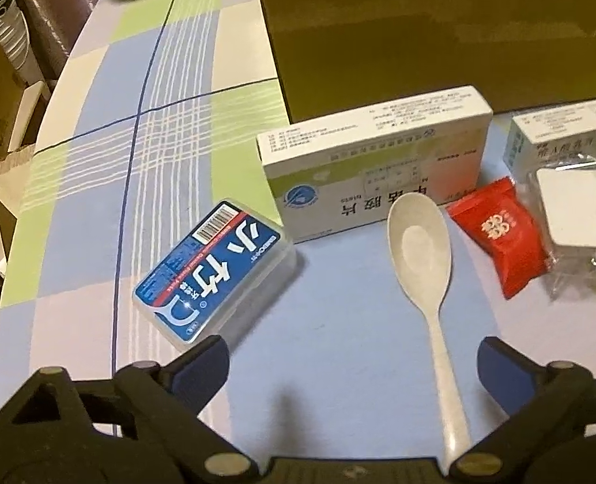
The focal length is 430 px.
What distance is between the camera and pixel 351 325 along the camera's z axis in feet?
0.736

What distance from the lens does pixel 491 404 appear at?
186 mm

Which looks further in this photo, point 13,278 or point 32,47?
point 32,47

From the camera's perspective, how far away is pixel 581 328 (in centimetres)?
19.4

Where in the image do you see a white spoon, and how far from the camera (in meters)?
(420,269), 0.226 meters

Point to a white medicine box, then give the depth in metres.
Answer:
(372, 159), 0.212 metres

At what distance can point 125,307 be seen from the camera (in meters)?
0.256

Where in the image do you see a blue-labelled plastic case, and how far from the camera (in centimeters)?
(216, 275), 21.8 centimeters

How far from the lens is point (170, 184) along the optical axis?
1.007ft

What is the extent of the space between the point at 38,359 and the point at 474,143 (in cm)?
30.5

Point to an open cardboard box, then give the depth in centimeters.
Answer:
(473, 38), 22.8 centimeters

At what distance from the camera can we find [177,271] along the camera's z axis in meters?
0.223

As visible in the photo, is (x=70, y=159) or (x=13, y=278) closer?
(x=13, y=278)

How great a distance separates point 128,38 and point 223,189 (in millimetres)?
313

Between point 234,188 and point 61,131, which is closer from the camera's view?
point 234,188

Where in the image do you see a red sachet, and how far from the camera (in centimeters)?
(500, 239), 21.4 centimeters

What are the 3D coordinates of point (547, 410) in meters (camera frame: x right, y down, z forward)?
(0.047, 0.033, 0.068)

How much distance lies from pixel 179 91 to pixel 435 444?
0.349m

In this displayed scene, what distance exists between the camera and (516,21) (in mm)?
216

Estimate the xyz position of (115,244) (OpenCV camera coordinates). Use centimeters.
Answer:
(-13.0, 0.2, 28.7)

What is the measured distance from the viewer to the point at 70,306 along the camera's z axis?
0.265 meters

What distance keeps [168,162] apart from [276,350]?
0.584 ft
